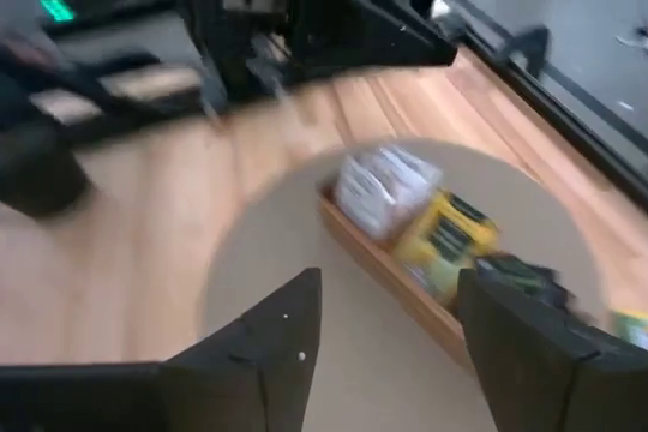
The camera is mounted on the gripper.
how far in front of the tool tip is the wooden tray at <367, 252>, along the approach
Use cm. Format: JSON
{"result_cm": 22}

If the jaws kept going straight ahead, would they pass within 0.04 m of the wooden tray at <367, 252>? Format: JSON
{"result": false}

